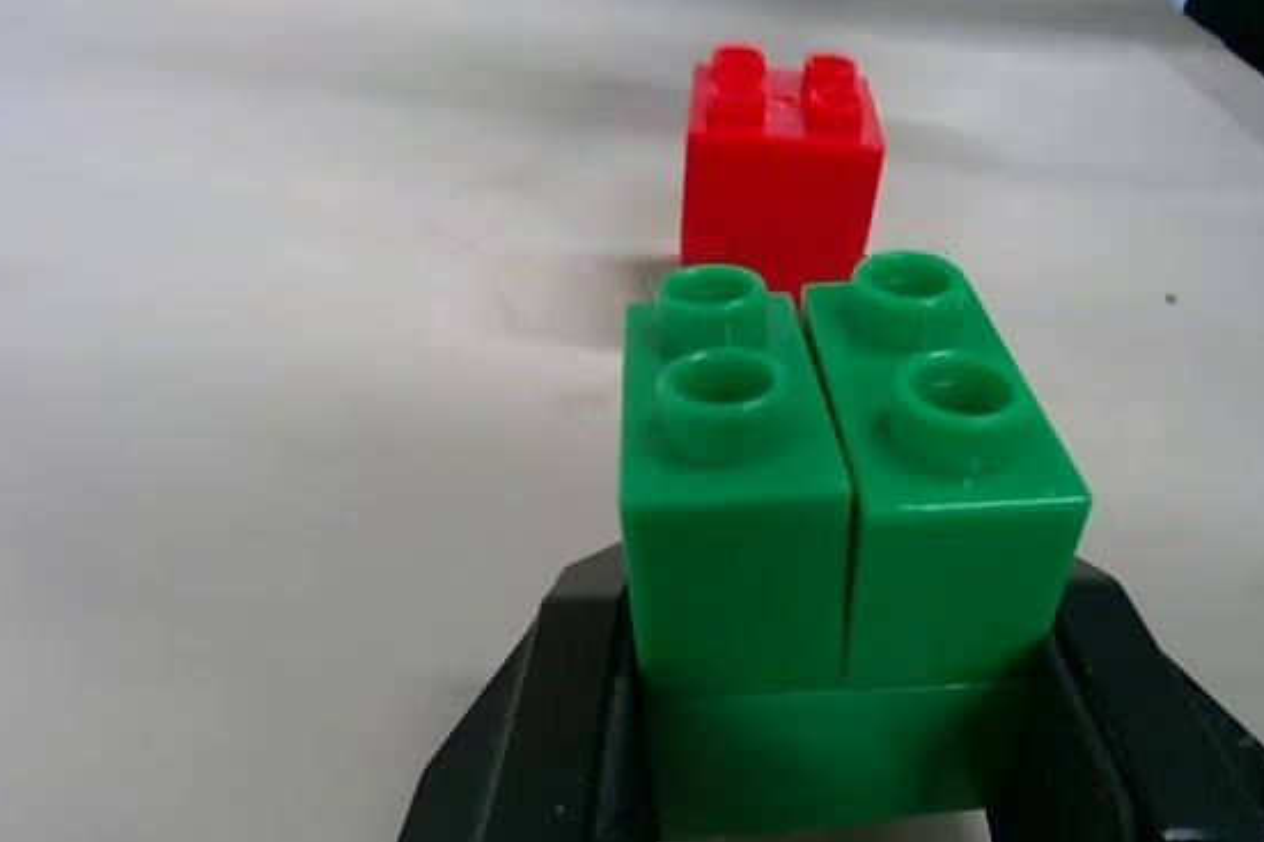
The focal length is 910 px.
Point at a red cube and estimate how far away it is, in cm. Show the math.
Location: (783, 154)
Opposite edges: (687, 163), (877, 180)
Size in the image = √((877 - 687)² + (180 - 163)²) = 191 px
Real size ≈ 3.2 cm
Distance from the camera = focal length · real size / size in the image = 910 · 3.2 / 191 = 15.2 cm
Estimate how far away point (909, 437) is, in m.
0.068
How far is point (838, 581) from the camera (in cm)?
6.8
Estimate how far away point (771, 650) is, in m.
0.071
